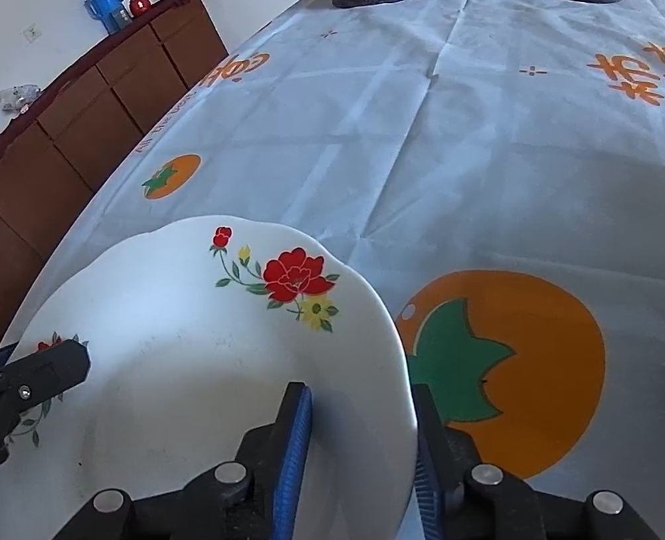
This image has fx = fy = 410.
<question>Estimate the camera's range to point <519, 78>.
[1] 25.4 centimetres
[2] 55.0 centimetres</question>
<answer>1</answer>
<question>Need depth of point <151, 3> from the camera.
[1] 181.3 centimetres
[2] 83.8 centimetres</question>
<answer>1</answer>
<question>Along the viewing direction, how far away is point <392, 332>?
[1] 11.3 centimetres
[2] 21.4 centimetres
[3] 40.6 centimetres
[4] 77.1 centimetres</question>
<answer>1</answer>
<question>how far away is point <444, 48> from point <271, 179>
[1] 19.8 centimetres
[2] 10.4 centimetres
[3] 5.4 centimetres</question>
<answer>1</answer>
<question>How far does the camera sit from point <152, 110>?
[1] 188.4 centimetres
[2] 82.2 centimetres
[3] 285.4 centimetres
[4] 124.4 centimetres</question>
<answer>1</answer>
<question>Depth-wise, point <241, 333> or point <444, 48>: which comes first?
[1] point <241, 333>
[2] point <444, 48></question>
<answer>1</answer>
